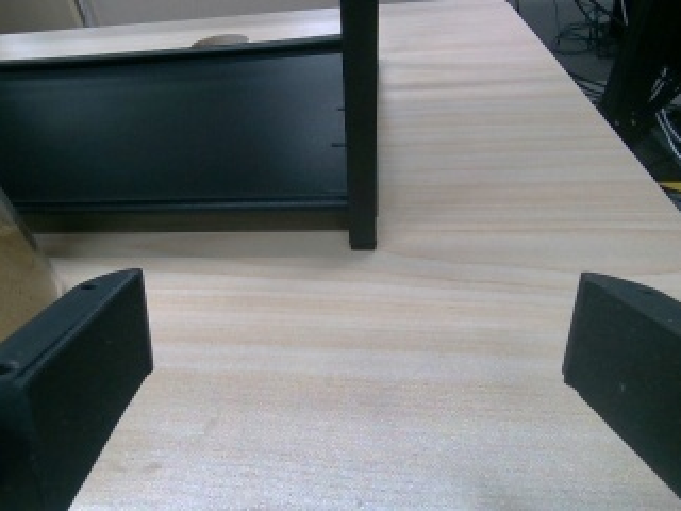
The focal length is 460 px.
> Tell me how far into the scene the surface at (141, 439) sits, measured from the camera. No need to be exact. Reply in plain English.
The surface at (141, 439) is at a depth of 9 centimetres.
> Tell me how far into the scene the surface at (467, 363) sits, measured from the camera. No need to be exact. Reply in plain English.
The surface at (467, 363) is at a depth of 10 centimetres.
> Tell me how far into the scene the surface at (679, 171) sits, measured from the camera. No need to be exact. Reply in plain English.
The surface at (679, 171) is at a depth of 70 centimetres.
